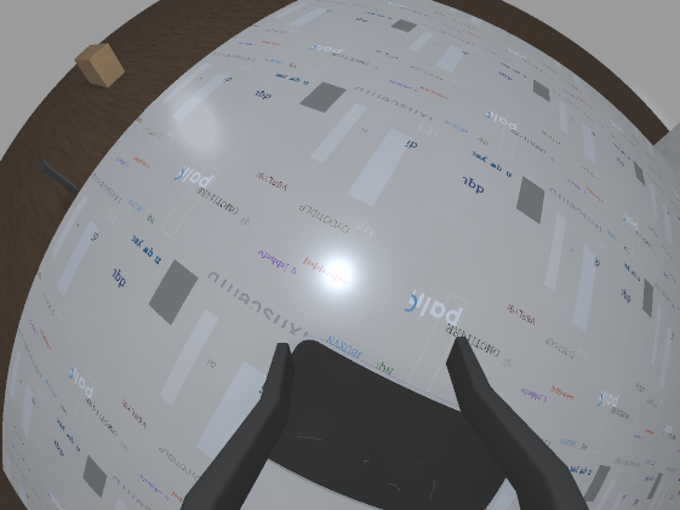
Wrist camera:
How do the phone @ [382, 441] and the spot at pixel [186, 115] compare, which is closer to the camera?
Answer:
The phone @ [382, 441] sits closer.
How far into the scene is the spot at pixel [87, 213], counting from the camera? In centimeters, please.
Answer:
Somewhere near 16.1 centimeters.
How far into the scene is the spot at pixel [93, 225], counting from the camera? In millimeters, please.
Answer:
157 millimeters, roughly.
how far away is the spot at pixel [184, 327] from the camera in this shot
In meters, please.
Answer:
It's about 0.137 meters away.
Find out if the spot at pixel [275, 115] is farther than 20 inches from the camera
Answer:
no
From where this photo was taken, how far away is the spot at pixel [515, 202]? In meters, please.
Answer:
0.163 meters from the camera.
